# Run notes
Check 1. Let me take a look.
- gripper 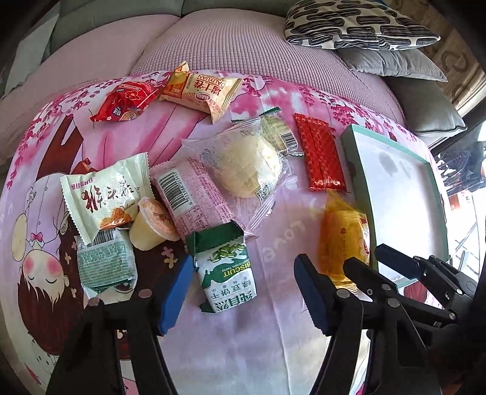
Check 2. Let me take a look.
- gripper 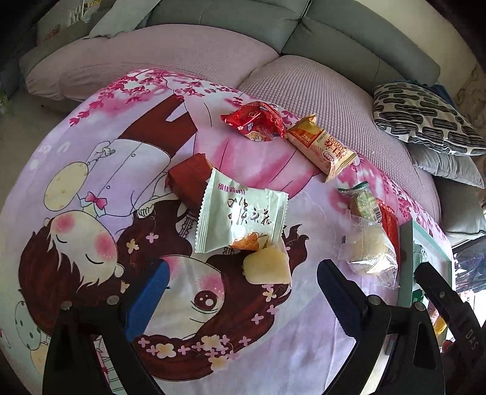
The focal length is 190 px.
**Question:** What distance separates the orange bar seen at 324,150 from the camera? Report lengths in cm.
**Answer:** 21.6 centimetres

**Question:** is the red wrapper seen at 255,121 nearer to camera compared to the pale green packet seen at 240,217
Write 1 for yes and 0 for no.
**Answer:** 0

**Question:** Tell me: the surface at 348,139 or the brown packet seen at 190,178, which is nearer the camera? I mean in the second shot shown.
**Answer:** The brown packet seen at 190,178

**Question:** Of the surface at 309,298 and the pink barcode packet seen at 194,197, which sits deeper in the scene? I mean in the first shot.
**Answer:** The pink barcode packet seen at 194,197

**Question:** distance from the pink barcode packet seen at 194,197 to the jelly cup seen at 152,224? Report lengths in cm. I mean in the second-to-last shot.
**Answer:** 4.1 centimetres

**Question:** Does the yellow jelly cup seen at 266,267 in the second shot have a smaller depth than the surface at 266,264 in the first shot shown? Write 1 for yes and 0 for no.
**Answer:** 1

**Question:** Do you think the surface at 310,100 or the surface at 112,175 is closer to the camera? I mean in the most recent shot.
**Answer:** The surface at 112,175

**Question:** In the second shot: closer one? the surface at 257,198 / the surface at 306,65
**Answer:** The surface at 257,198

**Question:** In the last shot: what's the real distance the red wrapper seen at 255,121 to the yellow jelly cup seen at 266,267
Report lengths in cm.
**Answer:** 16.4 centimetres

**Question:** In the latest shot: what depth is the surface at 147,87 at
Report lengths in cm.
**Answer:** 22.9 centimetres

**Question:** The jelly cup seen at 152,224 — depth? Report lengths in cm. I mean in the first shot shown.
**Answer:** 13.2 centimetres

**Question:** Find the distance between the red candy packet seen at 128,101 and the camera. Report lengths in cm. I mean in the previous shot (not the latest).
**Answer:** 15.1 centimetres

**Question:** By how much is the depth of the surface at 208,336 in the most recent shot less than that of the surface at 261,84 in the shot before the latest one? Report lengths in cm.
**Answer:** 11.0 centimetres

